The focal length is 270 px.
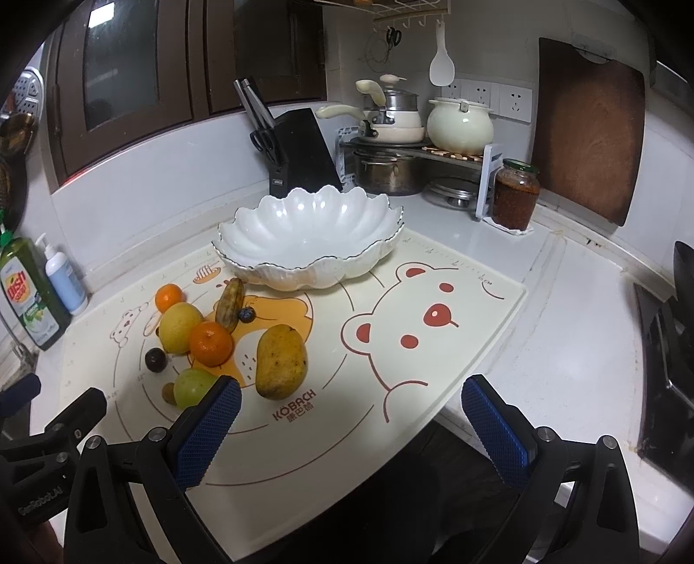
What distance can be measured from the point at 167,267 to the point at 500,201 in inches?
26.97

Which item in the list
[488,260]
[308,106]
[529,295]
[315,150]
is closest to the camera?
[529,295]

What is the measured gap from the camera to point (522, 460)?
0.179ft

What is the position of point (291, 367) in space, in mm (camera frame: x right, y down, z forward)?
(-52, 60, 225)

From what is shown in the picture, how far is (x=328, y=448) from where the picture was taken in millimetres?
195

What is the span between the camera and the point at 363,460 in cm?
18.6

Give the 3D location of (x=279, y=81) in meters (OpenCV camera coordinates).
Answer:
(-0.193, -0.584, 0.526)

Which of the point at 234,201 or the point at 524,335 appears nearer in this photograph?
the point at 524,335

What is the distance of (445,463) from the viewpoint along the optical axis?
19.6 cm

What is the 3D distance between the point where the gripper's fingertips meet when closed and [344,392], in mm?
118

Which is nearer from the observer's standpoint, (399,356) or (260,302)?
(399,356)

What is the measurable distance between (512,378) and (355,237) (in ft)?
1.063

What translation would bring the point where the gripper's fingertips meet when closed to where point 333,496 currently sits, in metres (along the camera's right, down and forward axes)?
(-0.014, 0.114, 0.033)

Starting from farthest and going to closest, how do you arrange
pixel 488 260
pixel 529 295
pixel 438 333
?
pixel 488 260 → pixel 529 295 → pixel 438 333

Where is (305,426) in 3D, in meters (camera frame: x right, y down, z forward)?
(-0.039, 0.111, 0.211)

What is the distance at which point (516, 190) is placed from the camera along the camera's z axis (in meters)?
0.427

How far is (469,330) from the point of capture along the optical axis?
0.286m

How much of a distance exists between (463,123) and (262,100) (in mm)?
410

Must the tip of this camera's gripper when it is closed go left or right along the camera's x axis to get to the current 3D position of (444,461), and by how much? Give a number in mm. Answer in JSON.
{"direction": "right", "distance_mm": 82}

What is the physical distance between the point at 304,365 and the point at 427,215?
44.3 cm

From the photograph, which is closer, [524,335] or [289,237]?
[524,335]

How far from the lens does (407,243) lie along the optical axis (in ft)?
1.453

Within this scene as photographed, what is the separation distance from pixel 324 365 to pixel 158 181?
0.517 metres

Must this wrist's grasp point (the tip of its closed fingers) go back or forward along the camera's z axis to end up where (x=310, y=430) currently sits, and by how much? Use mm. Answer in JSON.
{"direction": "forward", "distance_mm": 79}

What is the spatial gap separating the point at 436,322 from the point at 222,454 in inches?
10.33

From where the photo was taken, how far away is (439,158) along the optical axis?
48.5 cm

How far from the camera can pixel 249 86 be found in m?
0.352
